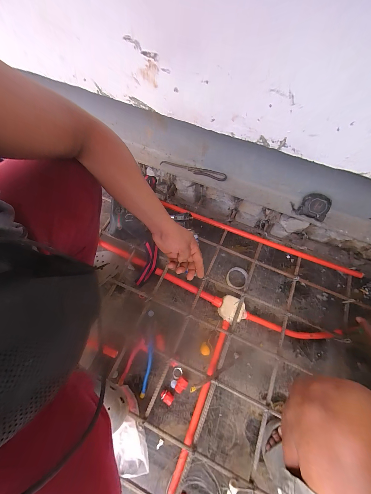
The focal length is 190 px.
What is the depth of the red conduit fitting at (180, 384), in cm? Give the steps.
Endpoints: (184, 377), (176, 393)
Real size ≈ 5.8 cm
Apparent size = √((184 − 176)² + (393 − 377)²) = 18 px
Distance from the camera = focal length × real size ÷ apparent size = 190 × 5.8 ÷ 18 = 61.2 cm
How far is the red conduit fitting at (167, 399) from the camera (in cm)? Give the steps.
Endpoints: (161, 393), (172, 402)
Real size ≈ 4.8 cm
Apparent size = √((172 − 161)² + (402 − 393)²) = 14 px
Distance from the camera = focal length × real size ÷ apparent size = 190 × 4.8 ÷ 14 = 65.1 cm
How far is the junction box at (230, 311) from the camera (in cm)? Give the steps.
Endpoints: (217, 311), (246, 311)
Real size ≈ 10.8 cm
Apparent size = 246 − 217 = 29 px
Distance from the camera = focal length × real size ÷ apparent size = 190 × 10.8 ÷ 29 = 70.8 cm
